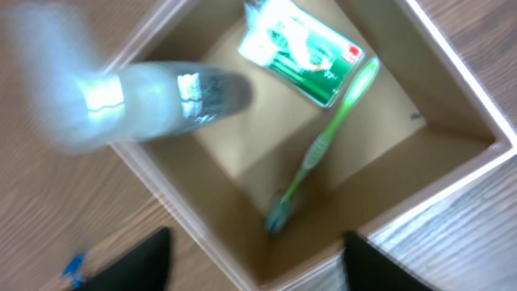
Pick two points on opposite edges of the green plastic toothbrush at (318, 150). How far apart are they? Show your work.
Real size ≈ 19.6 cm
Opposite edges: (268, 231), (376, 57)
Apparent size = √((376 − 268)² + (231 − 57)²) = 205 px
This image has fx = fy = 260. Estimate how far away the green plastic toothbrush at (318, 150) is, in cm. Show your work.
Depth = focal length × real size / apparent size = 260 × 19.6 / 205 = 24.9 cm
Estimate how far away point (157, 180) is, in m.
0.181
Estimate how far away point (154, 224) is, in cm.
31.1
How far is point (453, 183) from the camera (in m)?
0.147
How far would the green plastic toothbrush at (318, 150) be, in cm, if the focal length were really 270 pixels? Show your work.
Depth = focal length × real size / apparent size = 270 × 19.6 / 205 = 25.8 cm
